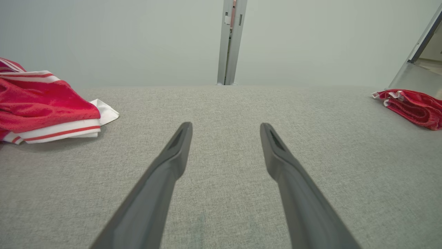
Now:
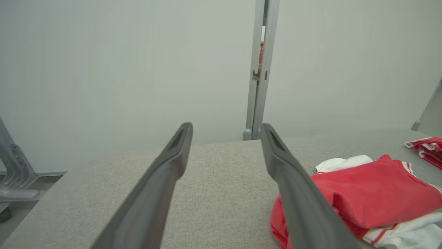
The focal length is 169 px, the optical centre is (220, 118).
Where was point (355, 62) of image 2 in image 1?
[337, 14]
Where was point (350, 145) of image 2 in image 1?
[317, 91]
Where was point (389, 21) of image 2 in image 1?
out of view
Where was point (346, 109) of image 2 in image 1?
[321, 67]
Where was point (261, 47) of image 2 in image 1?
out of view
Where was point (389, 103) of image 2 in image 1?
[364, 65]
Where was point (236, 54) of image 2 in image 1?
out of view
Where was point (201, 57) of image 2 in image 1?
out of view
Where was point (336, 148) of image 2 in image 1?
[303, 93]
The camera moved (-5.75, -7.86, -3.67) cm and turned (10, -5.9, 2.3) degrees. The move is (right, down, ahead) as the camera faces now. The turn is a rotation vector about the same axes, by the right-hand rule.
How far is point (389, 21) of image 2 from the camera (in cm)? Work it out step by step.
Match in image 1: out of view, so can't triangulate
Depth by eye ≈ 64.6 cm
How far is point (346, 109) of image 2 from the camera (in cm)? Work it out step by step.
Match in image 1: (321, 67)
Lens distortion: small
Without the rotation = (321, 67) rotated by (-10, 5.9, -2.3) degrees = (340, 91)
Disparity in y = 91 - 109 = -18 px
Pixels from centre = 91 - 118 = -27 px
Depth = (focal length * move down - pixels from centre * move ahead) / disparity = (169 * (-7.86) - (-27) * (-3.67)) / (-18) = (-1328.34 - 99.09) / (-18) = -1427.43 / (-18) = 79.3 cm
